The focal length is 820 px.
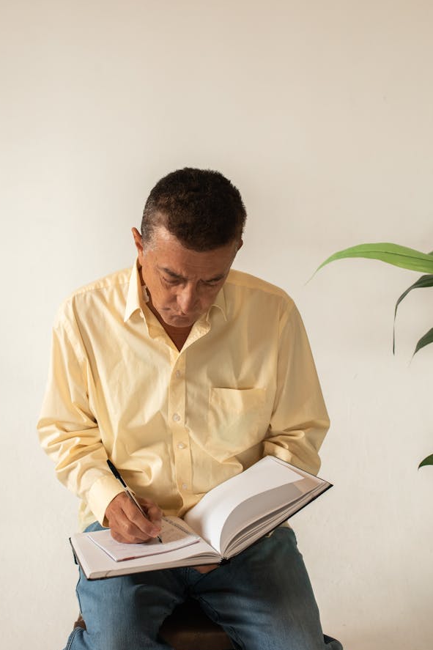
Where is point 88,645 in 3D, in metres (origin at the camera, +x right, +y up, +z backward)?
(-0.21, -0.51, -1.30)

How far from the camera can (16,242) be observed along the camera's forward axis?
6.26ft

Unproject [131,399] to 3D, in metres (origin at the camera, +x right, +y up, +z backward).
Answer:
(-0.15, -0.13, -1.48)

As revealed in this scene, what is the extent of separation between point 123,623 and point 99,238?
0.94 metres

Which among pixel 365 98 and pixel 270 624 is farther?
pixel 365 98

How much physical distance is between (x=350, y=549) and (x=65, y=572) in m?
0.71

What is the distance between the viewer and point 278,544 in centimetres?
147

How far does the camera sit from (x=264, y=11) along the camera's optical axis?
190cm

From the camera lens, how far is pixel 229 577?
140cm

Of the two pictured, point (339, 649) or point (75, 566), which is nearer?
point (339, 649)

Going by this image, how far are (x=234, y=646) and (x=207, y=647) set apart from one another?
0.15ft

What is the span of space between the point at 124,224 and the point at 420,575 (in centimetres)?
114

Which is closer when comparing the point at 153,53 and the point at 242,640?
the point at 242,640

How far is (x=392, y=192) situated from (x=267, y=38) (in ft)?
1.51

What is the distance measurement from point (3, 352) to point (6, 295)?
0.45 ft

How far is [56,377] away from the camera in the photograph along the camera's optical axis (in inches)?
58.5

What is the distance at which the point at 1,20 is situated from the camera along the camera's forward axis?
1.86 m

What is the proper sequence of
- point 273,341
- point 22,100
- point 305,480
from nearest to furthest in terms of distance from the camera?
point 305,480, point 273,341, point 22,100

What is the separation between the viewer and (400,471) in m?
2.04

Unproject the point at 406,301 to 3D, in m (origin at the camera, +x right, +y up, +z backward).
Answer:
(0.46, 0.06, -1.99)

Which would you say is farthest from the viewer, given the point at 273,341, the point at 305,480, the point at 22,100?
the point at 22,100

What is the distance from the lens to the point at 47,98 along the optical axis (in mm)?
1877

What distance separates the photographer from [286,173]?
193 cm
